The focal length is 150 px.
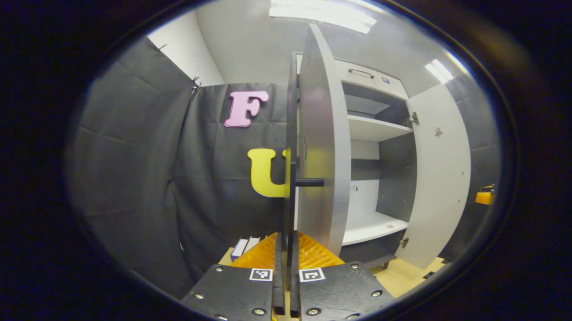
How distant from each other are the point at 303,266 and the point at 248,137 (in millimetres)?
698

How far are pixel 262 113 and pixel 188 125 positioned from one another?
0.43m

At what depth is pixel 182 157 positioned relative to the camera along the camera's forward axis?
63.2cm

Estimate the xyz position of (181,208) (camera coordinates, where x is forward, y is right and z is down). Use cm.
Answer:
(62.0, -59.0, 30.1)

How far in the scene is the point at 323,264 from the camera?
7.8cm

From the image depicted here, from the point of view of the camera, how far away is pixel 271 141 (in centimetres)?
72.6

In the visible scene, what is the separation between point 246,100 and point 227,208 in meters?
0.68

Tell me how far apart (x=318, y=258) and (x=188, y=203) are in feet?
2.61

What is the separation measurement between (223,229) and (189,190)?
306mm

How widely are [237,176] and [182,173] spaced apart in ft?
1.04

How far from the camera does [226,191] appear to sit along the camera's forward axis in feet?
2.21

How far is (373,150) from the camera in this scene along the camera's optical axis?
46.8 centimetres

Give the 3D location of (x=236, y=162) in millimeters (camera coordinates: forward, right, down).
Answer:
(691, -247, -2)

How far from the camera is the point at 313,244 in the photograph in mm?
108

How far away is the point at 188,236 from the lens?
0.61 m

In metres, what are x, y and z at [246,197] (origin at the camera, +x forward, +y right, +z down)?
(0.691, -0.195, 0.204)

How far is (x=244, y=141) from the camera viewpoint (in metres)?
0.70

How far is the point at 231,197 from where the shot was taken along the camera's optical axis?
678mm
